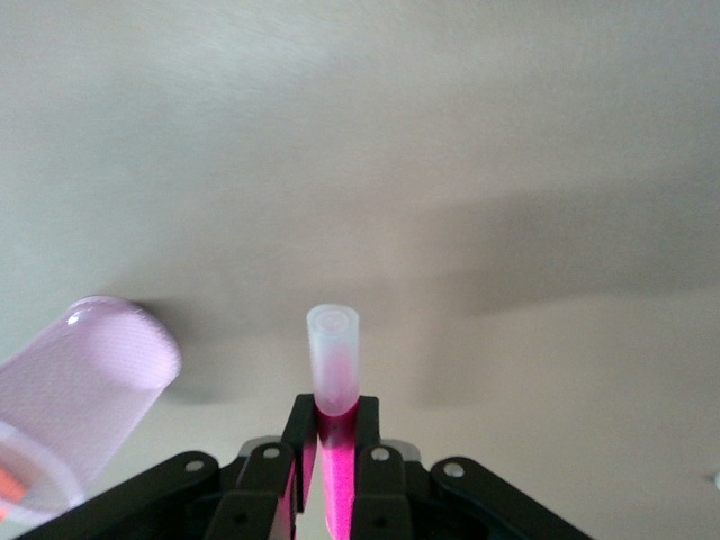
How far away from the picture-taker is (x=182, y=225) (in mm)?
237

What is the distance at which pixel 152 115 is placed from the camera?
206 mm

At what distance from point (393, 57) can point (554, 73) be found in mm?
62

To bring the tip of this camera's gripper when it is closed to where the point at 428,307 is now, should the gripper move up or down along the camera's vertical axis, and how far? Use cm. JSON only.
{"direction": "up", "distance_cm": 4.5}

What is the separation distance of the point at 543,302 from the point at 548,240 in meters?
0.035

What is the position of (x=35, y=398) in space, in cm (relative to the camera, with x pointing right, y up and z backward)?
(-16.4, -6.2, -21.6)

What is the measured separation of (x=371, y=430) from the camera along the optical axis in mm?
134

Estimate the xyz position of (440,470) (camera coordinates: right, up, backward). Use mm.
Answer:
(20, -50, -110)

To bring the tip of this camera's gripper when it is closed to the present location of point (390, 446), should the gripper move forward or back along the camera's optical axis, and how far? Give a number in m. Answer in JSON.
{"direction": "back", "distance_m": 0.042}

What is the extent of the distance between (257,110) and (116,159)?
85mm

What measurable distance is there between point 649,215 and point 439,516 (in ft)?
0.513

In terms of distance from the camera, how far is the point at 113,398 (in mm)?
245

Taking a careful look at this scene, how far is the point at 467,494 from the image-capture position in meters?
0.101

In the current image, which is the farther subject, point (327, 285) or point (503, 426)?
point (503, 426)

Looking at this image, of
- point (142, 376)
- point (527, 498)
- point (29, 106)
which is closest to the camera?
point (527, 498)

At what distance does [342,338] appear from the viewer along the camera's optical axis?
0.126m

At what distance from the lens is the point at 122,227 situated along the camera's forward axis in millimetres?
246

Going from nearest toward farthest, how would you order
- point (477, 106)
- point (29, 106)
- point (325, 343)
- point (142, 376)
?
point (325, 343) → point (477, 106) → point (29, 106) → point (142, 376)

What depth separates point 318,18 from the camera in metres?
0.171

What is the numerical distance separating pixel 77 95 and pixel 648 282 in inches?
11.26

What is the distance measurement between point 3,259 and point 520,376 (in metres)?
0.329

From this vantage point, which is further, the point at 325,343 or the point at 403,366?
the point at 403,366

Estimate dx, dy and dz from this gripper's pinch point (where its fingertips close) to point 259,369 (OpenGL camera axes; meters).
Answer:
(-0.058, 0.000, -0.122)

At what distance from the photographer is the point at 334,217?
216 mm

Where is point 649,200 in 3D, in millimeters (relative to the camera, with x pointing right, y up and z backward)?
(121, 31, -183)

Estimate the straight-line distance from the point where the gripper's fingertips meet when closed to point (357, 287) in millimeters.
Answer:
91

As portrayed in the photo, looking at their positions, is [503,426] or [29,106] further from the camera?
[503,426]
